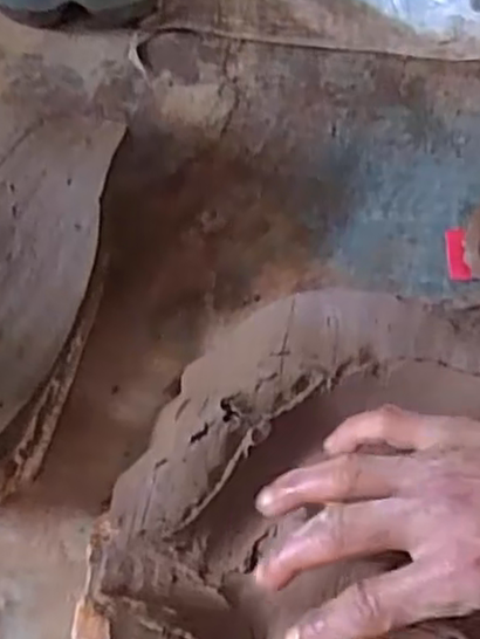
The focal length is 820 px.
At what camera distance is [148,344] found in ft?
1.802

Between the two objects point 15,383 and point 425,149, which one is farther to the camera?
point 425,149

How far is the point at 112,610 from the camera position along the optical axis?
410 mm

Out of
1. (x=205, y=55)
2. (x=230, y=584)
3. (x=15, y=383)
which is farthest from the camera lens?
(x=205, y=55)

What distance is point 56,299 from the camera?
1.672 feet

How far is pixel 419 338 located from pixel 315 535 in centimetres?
14.1

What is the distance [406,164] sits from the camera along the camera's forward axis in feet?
2.069

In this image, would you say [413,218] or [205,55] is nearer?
[413,218]

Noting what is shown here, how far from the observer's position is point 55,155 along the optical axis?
1.782 ft

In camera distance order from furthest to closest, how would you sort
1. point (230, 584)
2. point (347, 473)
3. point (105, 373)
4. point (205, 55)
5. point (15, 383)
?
point (205, 55), point (105, 373), point (15, 383), point (230, 584), point (347, 473)

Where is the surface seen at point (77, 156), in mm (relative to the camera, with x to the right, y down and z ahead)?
(-106, -107, 545)

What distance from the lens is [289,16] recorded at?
717 mm

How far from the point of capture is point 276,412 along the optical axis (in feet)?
1.482

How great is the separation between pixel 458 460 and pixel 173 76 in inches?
17.71

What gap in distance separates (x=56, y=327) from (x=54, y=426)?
6.4cm

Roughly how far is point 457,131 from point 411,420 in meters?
0.336

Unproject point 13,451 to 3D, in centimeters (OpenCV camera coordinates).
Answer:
(-12.7, 7.4, 47.1)

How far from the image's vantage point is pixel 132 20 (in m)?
0.704

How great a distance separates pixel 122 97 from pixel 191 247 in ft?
0.532

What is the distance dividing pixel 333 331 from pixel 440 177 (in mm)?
219

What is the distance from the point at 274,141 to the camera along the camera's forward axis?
2.126 ft

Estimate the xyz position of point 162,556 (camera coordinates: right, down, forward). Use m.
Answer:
(-0.041, 0.124, 0.434)

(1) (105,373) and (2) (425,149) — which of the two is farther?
(2) (425,149)
